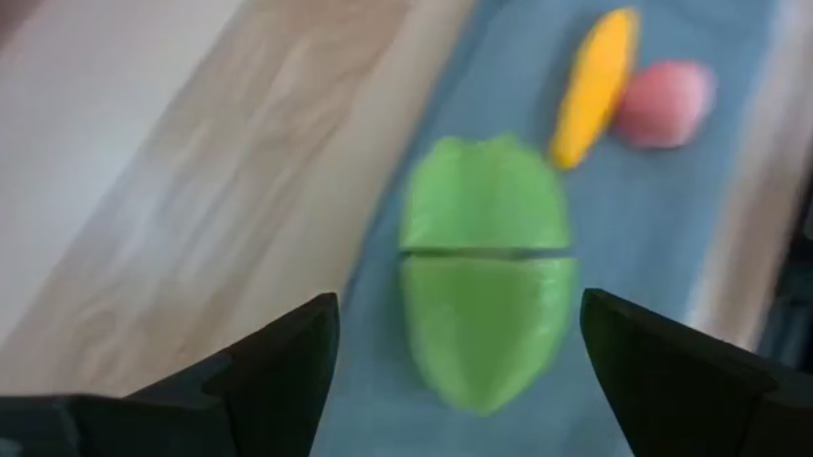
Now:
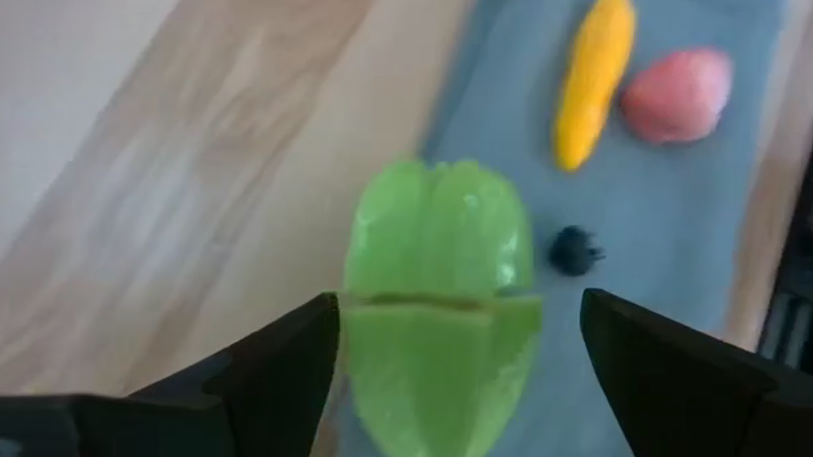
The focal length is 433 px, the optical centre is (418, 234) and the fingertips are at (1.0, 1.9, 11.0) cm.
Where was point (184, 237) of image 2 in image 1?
[233, 225]
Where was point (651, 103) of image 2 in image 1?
[637, 108]
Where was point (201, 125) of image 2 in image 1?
[252, 124]
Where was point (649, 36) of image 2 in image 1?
[646, 50]
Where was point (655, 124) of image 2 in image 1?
[642, 129]
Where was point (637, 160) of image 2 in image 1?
[628, 162]
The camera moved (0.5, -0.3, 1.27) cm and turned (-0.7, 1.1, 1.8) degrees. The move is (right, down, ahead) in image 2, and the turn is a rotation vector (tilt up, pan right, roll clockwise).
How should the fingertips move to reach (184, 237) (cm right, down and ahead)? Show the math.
In image 1: (233, 225)
Lens distortion: small
Without the rotation = (233, 225) rotated by (0.7, -1.1, -1.8) degrees = (223, 226)
Shift in x = 223 - 184 = 39 px
Pixels from centre = 223 - 418 = -195 px
Depth = (focal length × move right - pixels from centre × move ahead) / shift = (433 × 0.5 - (-195) × 1.27) / 39 = (216.5 - (-247.65)) / 39 = 464.15 / 39 = 11.9 cm
Right of the camera = (x - centre x) × depth / focal length = (184 - 418) × 11.9 / 433 = -6.4 cm
Down from the camera = (y - centre y) × depth / focal length = (237 - 234) × 11.9 / 433 = 0.1 cm
From the fingertips = (right, down, depth) - fingertips = (-6.4, 0.1, 11.9) - (1.0, 1.9, 11.0) = (-7.4, -1.8, 0.9) cm
Would closing now pinch that exact spot? no
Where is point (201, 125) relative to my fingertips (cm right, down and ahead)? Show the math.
In image 1: (252, 124)
Lens distortion: small
Without the rotation = (252, 124) rotated by (0.7, -1.1, -1.8) degrees = (238, 123)
Shift in x = 238 - 201 = 37 px
Pixels from centre = 238 - 418 = -180 px
Depth = (focal length × move right - pixels from centre × move ahead) / shift = (433 × 0.5 - (-180) × 1.27) / 37 = (216.5 - (-228.6)) / 37 = 445.1 / 37 = 12.0 cm
Right of the camera = (x - centre x) × depth / focal length = (201 - 418) × 12.0 / 433 = -6.0 cm
Down from the camera = (y - centre y) × depth / focal length = (125 - 234) × 12.0 / 433 = -3.0 cm
From the fingertips = (right, down, depth) - fingertips = (-6.0, -3.0, 12.0) - (1.0, 1.9, 11.0) = (-7.0, -4.9, 1.0) cm
Would closing now pinch that exact spot? no
